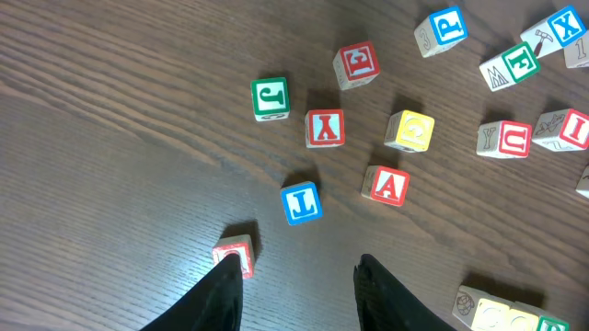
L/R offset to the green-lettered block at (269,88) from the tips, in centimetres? Left by 2.3 cm.
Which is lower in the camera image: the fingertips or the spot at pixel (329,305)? The spot at pixel (329,305).
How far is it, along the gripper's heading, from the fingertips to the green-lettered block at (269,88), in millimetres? 183 mm.
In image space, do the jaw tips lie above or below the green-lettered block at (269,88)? Below.
